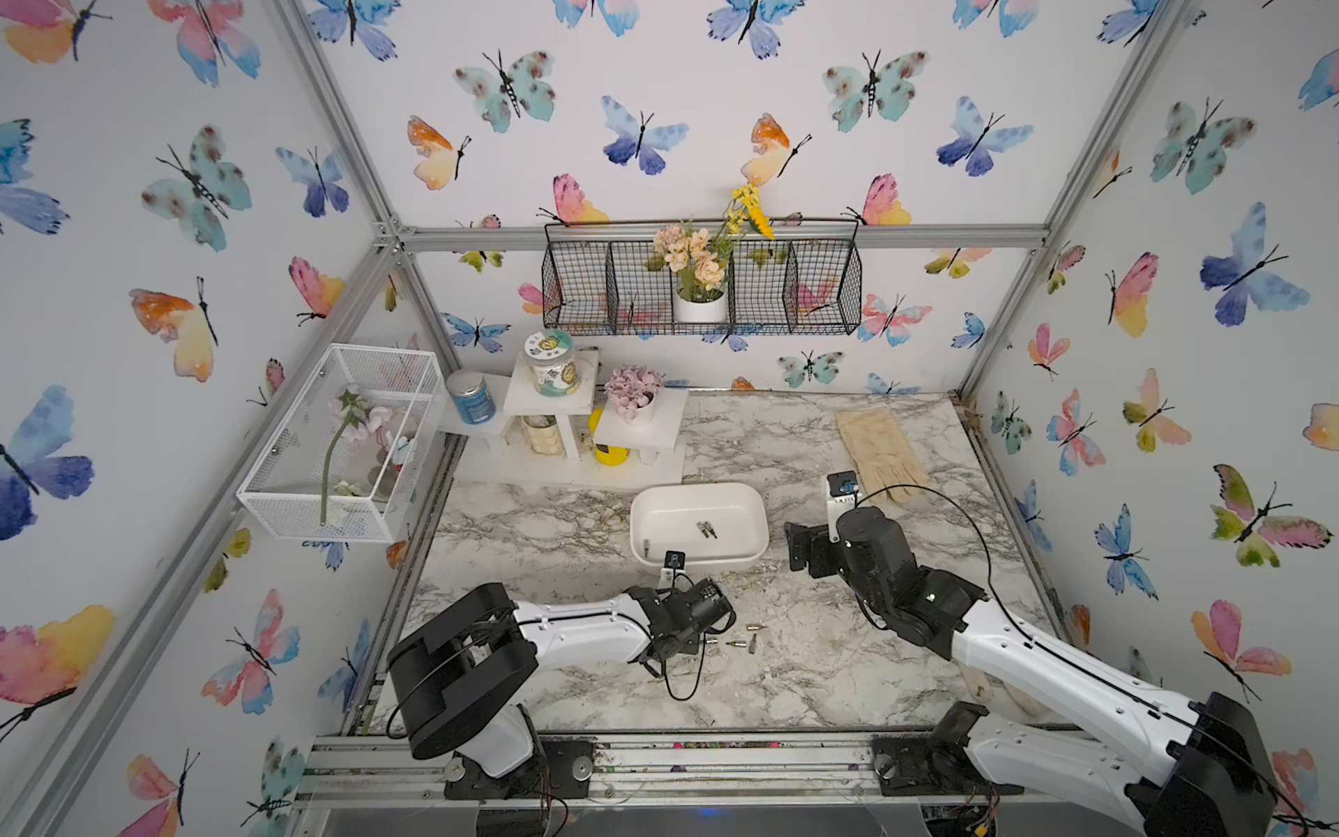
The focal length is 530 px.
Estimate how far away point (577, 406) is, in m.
0.91
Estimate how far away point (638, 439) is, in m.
0.94
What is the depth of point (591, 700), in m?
0.81
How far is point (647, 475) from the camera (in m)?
1.08
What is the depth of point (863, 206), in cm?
94.2
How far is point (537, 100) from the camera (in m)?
0.81
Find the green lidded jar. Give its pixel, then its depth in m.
(554, 371), 0.866 m
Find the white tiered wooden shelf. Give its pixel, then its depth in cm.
(575, 440), 105.1 cm
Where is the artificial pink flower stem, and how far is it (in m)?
(351, 409), 0.758 m
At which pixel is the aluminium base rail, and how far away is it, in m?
(365, 772), 0.764 m
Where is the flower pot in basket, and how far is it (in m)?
(696, 262), 0.825 m
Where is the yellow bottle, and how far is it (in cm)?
(607, 455), 105.1 cm
